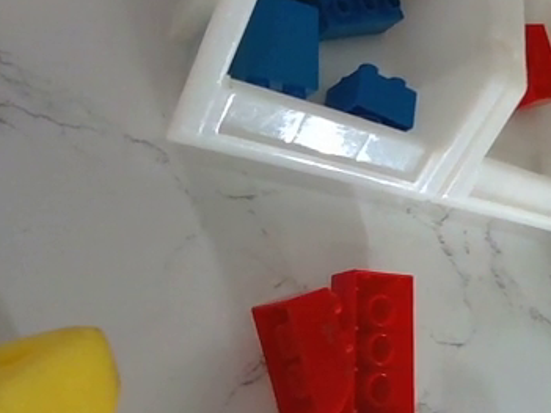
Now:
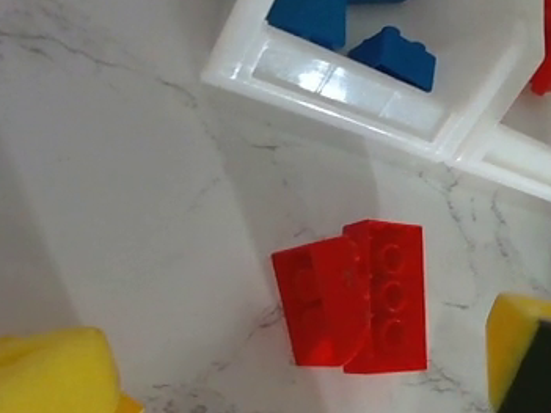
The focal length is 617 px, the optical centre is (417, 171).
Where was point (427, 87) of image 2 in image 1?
[407, 125]
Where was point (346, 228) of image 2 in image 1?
[332, 278]
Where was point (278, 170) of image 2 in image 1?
[256, 220]
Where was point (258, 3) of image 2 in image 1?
[219, 57]
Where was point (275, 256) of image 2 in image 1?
[255, 310]
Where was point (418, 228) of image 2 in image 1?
[407, 277]
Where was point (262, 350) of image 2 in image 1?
[245, 409]
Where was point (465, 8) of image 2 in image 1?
[444, 40]
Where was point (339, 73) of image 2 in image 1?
[311, 120]
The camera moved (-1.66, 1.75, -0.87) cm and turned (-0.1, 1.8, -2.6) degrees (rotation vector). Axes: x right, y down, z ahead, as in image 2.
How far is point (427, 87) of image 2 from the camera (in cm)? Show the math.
Same point in image 1: (407, 125)
Lens distortion: small
With the camera's turn undone = (407, 125) rotated by (0.1, -1.8, 2.6) degrees = (390, 123)
Disparity in x = 390 - 427 = -37 px
Pixels from centre = 390 - 417 = -27 px
Depth = (focal length * move right - pixels from centre * move ahead) / disparity = (617 * (-1.66) - (-27) * (-0.87)) / (-37) = (-1024.22 - 23.49) / (-37) = -1047.71 / (-37) = 28.3 cm
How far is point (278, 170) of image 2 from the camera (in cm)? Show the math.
Same point in image 1: (256, 220)
Lens distortion: small
With the camera's turn undone = (256, 220) rotated by (0.1, -1.8, 2.6) degrees = (233, 211)
Disparity in x = 233 - 278 = -45 px
Pixels from centre = 233 - 417 = -184 px
Depth = (focal length * move right - pixels from centre * move ahead) / disparity = (617 * (-1.66) - (-184) * (-0.87)) / (-45) = (-1024.22 - 160.08) / (-45) = -1184.3 / (-45) = 26.3 cm
